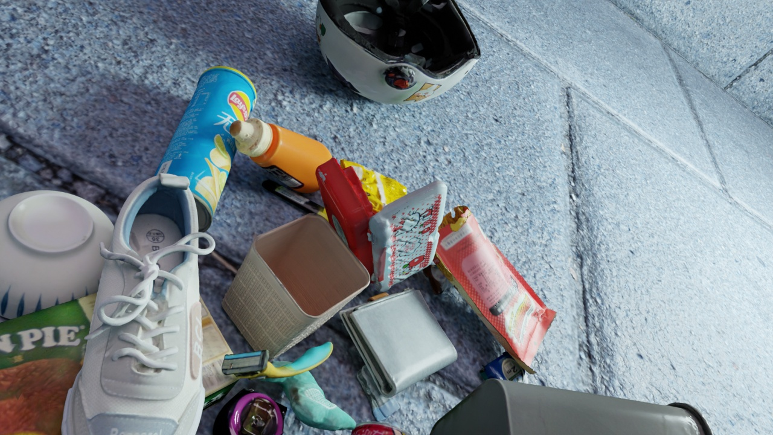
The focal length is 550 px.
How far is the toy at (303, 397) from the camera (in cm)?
49.9
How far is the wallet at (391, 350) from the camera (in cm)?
61.4
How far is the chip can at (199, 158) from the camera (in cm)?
61.2
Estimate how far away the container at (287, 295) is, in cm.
53.1
